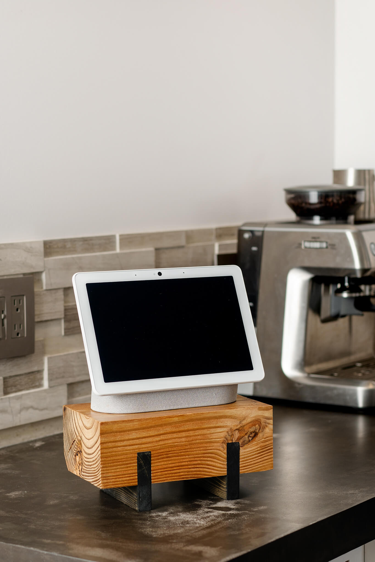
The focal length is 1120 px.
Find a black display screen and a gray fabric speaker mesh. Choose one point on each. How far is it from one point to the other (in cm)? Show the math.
Black display screen: pixel (168, 328), depth ≈ 152.5 cm
Gray fabric speaker mesh: pixel (164, 400), depth ≈ 150.2 cm
Difference across the image ≈ 9.7 cm
Depth difference = 152.5 − 150.2 = 2.3 cm
Distance = √(difference across the image² + depth difference²) = √(9.7² + 2.3²) = 10.0 cm
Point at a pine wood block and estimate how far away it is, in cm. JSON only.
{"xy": [166, 441], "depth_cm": 148.3}
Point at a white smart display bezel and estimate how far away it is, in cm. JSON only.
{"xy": [174, 380], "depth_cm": 149.3}
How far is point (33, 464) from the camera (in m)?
1.739
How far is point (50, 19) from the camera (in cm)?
190.5
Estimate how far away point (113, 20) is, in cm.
203.6
